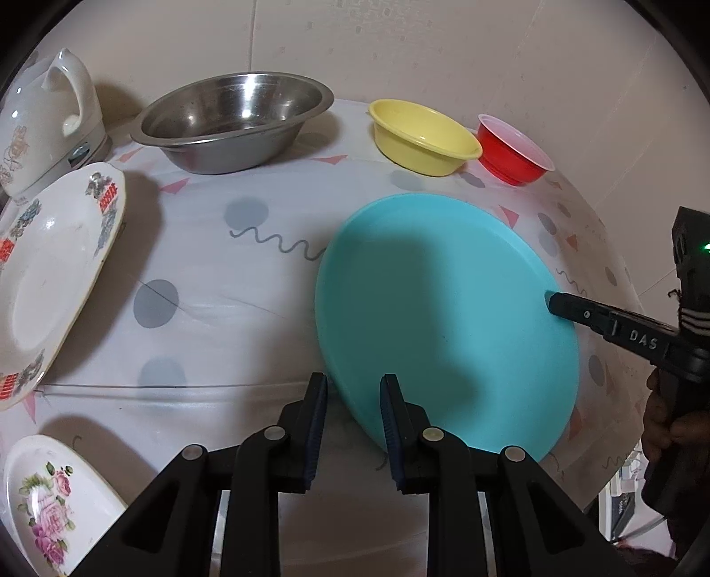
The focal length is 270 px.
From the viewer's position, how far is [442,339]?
14.5 centimetres

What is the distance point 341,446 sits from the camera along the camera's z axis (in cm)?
11.2

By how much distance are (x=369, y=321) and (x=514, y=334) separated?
0.097 metres

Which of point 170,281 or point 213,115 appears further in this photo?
point 213,115

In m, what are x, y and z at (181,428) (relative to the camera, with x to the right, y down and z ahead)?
(-0.079, 0.055, 0.098)

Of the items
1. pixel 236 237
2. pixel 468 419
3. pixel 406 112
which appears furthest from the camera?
pixel 406 112

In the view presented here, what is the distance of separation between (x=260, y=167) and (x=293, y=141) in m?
0.039

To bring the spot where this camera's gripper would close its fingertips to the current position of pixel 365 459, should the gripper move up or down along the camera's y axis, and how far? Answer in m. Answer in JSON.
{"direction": "down", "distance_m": 0.033}

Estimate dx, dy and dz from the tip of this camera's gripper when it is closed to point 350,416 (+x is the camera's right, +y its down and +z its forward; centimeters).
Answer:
(-0.1, 1.5, -1.2)

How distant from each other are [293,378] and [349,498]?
2.45 inches

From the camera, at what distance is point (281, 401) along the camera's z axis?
11.7cm

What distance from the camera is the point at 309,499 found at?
0.317ft

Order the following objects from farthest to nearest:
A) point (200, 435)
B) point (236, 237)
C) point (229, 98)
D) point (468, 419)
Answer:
point (229, 98) → point (236, 237) → point (468, 419) → point (200, 435)

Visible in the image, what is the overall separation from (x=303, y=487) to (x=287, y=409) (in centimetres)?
3.1

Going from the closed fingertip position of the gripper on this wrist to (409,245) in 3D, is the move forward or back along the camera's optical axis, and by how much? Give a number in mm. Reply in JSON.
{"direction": "forward", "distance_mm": 31}

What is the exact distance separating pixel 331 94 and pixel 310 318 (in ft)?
0.628

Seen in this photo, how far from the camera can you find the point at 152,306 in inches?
4.71

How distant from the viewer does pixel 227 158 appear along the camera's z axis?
154 mm

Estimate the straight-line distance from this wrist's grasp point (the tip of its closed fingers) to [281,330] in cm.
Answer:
4.3

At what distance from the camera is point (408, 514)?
0.319 feet

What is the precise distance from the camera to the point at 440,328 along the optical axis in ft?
0.484

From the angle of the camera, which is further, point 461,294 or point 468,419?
point 461,294

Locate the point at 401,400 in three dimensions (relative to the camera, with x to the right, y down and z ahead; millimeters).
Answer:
(17, 32, 92)

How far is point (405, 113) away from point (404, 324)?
0.234 m

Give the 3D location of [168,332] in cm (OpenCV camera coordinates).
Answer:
(-9.6, 1.2, 11.7)

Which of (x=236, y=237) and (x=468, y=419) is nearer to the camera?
(x=468, y=419)

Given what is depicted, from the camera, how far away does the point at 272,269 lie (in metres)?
0.147
